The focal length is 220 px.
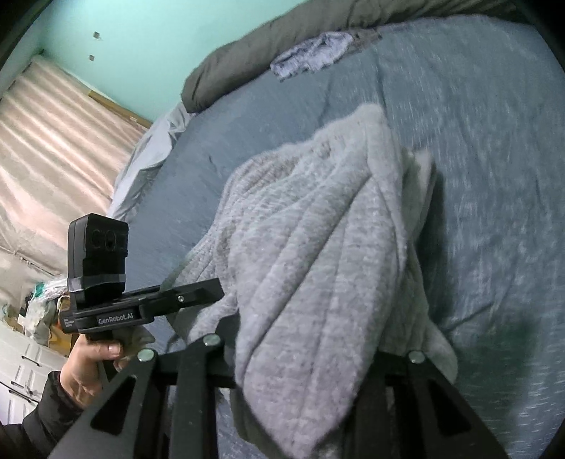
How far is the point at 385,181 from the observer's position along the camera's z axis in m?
0.097

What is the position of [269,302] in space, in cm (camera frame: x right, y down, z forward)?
(-0.5, 2.6, 7.6)

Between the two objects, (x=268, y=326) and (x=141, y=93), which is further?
(x=141, y=93)

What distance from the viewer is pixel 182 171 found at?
699 millimetres

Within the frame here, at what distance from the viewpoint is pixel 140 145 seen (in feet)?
4.325

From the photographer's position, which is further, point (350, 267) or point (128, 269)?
point (128, 269)

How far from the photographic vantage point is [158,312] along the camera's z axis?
130mm

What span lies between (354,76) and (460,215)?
1.212 ft

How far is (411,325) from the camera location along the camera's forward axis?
9.7cm

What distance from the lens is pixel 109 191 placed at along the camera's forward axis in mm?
1370

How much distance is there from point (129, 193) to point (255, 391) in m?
1.215

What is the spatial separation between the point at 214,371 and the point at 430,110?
0.337m

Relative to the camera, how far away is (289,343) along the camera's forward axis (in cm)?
6.4

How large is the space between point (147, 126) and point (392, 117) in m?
2.169

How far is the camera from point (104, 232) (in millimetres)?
169

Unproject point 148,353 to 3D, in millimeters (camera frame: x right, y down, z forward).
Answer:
(-51, 46, 62)

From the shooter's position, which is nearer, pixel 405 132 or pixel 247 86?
pixel 405 132
